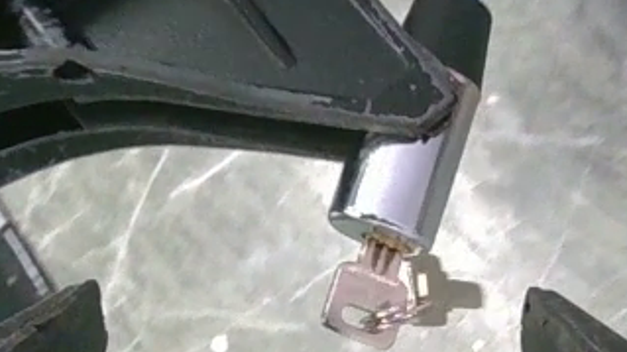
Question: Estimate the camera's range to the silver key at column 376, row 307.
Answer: Roughly 19 centimeters.

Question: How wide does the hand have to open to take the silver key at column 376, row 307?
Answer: I'd estimate 2 centimeters.

